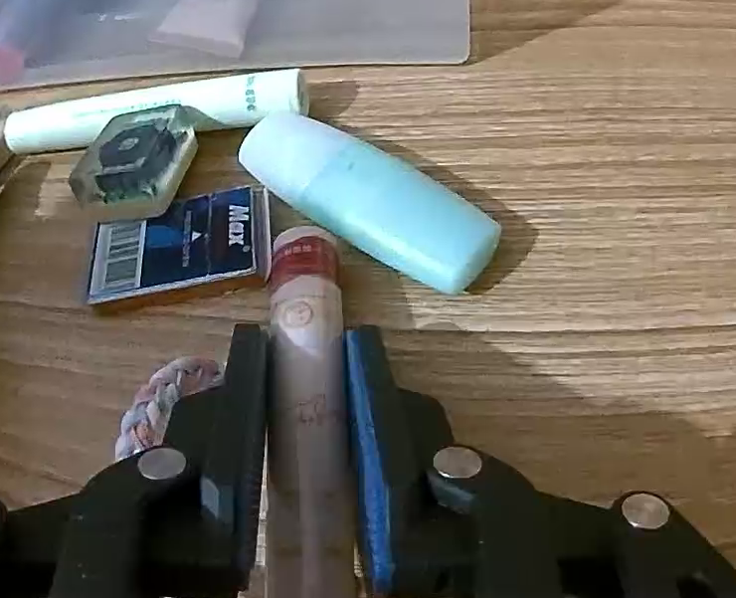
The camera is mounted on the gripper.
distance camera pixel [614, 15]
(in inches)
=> 7.0 in.
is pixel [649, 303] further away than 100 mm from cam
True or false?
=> True.
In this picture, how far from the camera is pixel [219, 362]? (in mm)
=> 141 mm.
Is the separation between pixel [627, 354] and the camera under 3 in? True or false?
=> False.
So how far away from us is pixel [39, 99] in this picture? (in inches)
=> 8.1 in.
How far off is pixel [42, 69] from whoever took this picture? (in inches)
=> 7.8 in.
